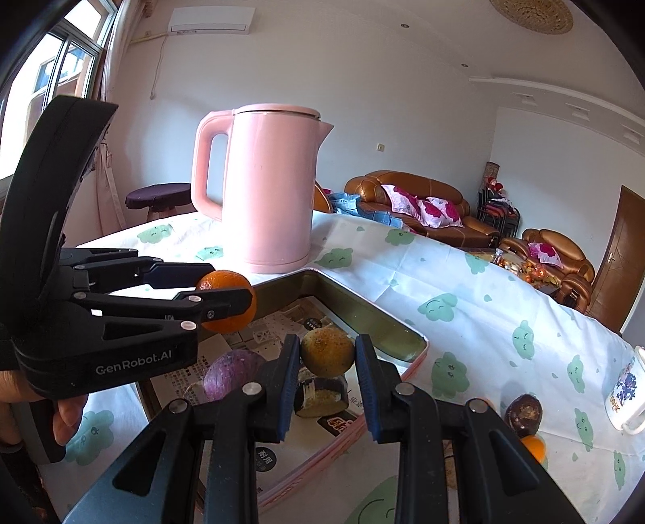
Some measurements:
Could you estimate how far the mottled yellow-green fruit at pixel (327, 351) is from the camera, in cm? Digits only.
11.1

The point at (387, 111) or the point at (200, 379): which one is farther away from the camera?
point at (387, 111)

What is the range offset of the point at (471, 141) behind the point at (130, 343), in cm? Digits only.
300.5

Could you check which is nearer to the camera, the point at (184, 187) or the point at (265, 438)?
point at (265, 438)

Checking: how far is the point at (194, 258) from my camera right now, in cm? Digits only.
34.4

Based on this photo, what's the distance between the point at (387, 111) and the mottled yellow-green fruit at pixel (327, 351), in cm? Digits only.
312.3

